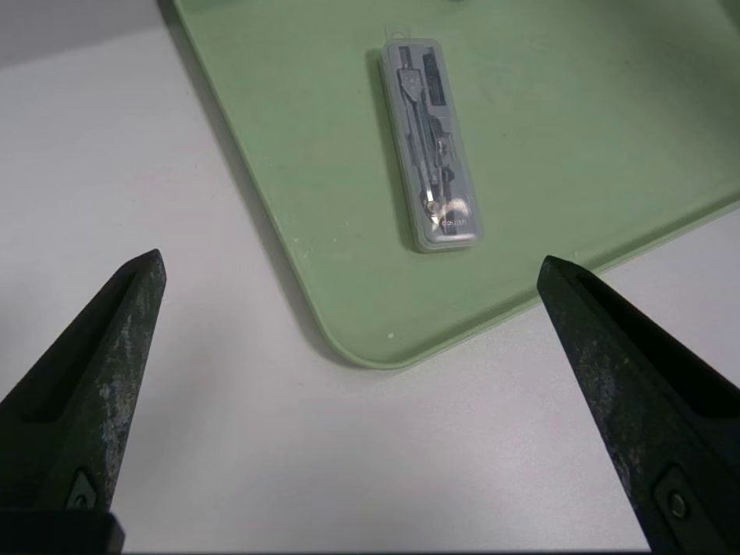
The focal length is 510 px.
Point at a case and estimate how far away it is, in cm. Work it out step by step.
Location: (433, 145)
Edges: (396, 145), (459, 133)
Apparent span = sqrt((459 - 396)^2 + (145 - 133)^2) = 64 px
Real span: about 3.7 cm
Distance = focal length * real span / apparent span = 510 * 3.7 / 64 = 29.5 cm
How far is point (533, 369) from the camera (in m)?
0.27
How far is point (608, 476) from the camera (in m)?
0.26
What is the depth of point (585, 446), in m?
0.26
